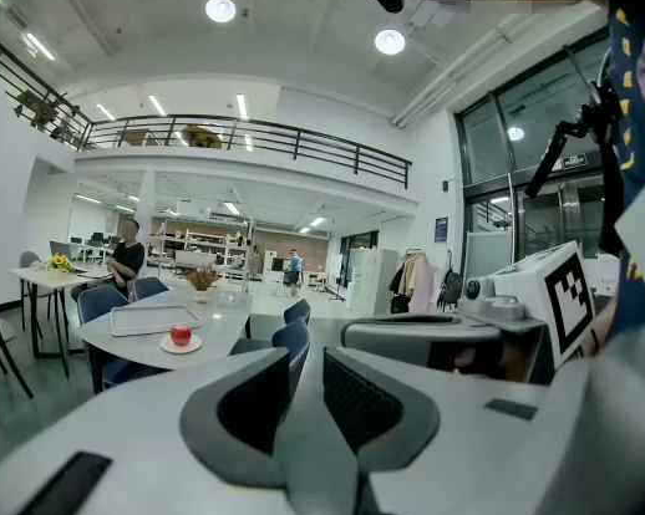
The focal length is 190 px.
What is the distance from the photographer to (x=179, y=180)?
142.58 inches

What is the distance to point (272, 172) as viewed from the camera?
305.3cm

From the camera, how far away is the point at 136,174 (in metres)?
2.822

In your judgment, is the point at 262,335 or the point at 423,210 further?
the point at 423,210

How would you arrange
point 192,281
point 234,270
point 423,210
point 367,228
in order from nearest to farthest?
point 192,281, point 234,270, point 423,210, point 367,228

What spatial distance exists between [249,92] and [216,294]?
5023mm

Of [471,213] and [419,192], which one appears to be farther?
[419,192]

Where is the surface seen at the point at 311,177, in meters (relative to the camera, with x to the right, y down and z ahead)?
(-0.176, -1.454, 3.252)

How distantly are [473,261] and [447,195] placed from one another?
4.084ft

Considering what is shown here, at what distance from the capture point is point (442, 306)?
8.232ft

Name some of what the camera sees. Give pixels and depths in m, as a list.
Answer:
- apple (179, 336): 0.523 m
- person (130, 251): 1.433 m

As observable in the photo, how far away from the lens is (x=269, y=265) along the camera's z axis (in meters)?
5.751

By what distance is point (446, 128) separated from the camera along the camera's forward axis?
9.831 ft

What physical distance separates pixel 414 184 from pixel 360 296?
300.5cm

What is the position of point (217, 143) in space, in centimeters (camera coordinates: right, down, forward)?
(-207.2, -232.3, 311.9)

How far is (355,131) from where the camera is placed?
12.270 ft

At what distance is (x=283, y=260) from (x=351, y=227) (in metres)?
2.412

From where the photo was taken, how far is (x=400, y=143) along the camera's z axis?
13.295 feet
